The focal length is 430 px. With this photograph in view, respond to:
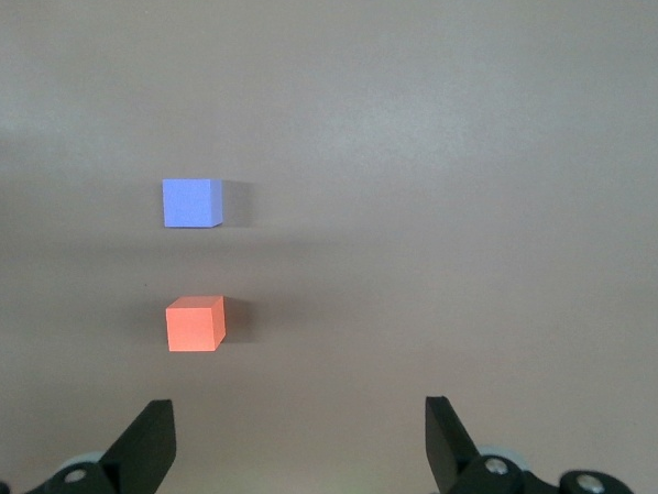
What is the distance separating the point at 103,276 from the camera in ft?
2.019

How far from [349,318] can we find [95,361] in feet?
1.281

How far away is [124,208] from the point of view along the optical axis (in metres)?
0.598

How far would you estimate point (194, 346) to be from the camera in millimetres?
564

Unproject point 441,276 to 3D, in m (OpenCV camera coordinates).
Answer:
(0.161, 0.043, 0.608)

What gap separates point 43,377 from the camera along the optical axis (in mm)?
643

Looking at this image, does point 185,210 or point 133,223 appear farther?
point 133,223

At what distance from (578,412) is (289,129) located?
0.599 meters

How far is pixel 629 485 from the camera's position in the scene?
2.164 ft

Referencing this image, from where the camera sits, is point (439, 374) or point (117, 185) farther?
point (439, 374)

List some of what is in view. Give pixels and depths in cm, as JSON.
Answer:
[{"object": "purple block", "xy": [193, 202], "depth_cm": 53.1}, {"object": "orange block", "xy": [194, 322], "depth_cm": 55.9}]

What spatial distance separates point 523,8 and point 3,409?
3.107ft

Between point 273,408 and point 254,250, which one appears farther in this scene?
point 273,408

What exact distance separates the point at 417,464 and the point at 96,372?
0.515 metres

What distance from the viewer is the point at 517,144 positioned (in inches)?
22.67

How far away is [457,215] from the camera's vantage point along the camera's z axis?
59.3 cm

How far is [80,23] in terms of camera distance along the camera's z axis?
1.831 ft

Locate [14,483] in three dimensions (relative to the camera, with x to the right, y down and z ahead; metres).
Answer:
(-0.503, 0.379, 0.673)
